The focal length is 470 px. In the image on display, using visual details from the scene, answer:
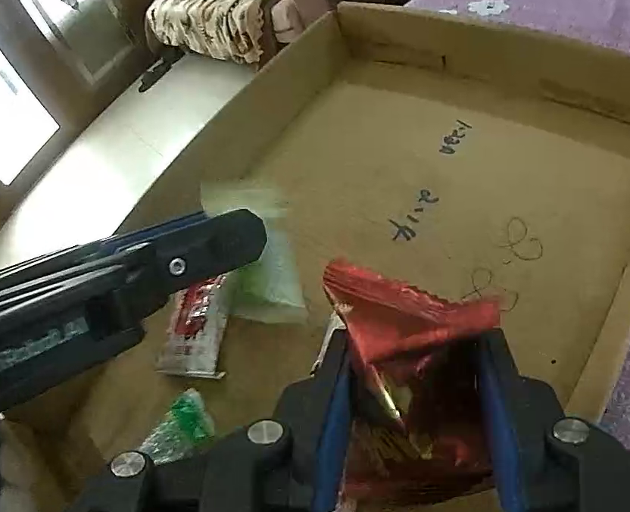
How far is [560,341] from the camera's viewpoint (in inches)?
5.56

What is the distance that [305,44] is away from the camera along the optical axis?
0.808ft

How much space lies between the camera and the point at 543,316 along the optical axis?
148 millimetres

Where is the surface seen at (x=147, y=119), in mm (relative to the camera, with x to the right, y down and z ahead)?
(-892, -672, 2229)

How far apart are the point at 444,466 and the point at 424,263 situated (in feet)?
0.315

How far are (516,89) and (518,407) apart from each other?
0.178 meters

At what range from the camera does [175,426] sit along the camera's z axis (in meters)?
0.168

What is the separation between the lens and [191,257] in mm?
139

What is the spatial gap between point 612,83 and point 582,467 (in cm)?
17.3

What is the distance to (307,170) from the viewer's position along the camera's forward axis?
0.761 ft

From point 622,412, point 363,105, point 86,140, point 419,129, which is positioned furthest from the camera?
point 86,140

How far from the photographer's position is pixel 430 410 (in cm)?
9.6

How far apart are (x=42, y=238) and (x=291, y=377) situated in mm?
2394

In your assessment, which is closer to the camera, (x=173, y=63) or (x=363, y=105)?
(x=363, y=105)

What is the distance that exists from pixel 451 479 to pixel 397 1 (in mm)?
1343

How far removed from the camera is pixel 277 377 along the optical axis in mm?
178

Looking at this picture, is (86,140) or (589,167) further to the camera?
(86,140)

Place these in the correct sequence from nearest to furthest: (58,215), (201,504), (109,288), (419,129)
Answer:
(201,504)
(109,288)
(419,129)
(58,215)

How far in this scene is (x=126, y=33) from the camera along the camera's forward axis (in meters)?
2.533

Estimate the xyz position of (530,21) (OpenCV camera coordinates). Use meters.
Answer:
(0.127, -0.145, 0.237)

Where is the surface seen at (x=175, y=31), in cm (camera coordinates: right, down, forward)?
(-75.3, -108.7, 207.8)

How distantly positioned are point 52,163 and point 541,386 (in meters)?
3.081

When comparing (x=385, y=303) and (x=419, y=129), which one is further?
(x=419, y=129)
